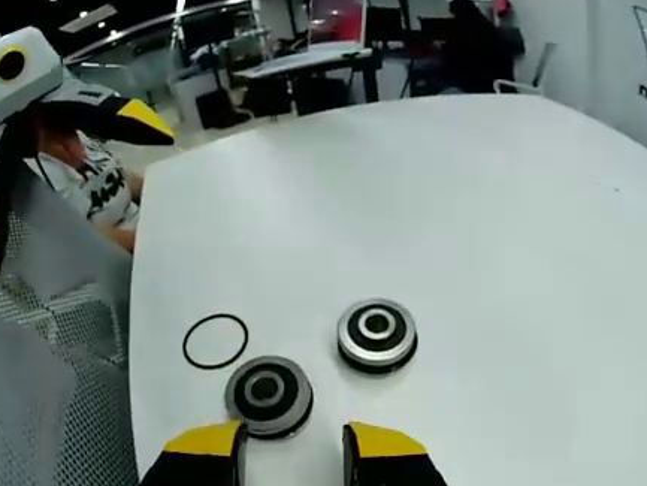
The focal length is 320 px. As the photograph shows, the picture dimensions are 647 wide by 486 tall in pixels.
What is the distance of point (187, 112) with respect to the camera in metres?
3.21

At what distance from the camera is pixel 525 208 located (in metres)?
0.27

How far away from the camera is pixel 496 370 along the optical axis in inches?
5.84

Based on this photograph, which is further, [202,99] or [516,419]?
[202,99]

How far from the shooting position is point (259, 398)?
13.2 cm

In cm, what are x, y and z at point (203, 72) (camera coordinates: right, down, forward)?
(-127.4, -193.8, 299.0)

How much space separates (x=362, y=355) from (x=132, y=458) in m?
0.17

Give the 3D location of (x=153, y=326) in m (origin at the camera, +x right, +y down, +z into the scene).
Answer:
(-0.120, 0.058, 0.195)

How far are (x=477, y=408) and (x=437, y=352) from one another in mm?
41

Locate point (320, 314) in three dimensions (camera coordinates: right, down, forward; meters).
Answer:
(-0.002, 0.045, 0.195)

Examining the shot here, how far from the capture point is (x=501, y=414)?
12.7 cm

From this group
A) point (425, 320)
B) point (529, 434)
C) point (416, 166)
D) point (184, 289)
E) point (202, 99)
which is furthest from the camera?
point (202, 99)

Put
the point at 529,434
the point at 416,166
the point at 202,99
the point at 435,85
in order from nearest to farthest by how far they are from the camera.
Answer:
the point at 529,434, the point at 416,166, the point at 435,85, the point at 202,99

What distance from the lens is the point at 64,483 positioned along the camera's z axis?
0.09 metres

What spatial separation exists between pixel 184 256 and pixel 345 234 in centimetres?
14.0

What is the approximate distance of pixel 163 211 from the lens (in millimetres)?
332

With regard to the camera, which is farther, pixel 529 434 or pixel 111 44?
pixel 111 44

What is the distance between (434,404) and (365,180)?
24.6 centimetres

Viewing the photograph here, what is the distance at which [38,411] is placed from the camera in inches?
4.45

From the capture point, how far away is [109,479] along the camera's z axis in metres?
0.12

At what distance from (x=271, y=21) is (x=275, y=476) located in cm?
516.5

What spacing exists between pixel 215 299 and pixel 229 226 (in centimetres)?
9.4

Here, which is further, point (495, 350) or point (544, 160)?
point (544, 160)
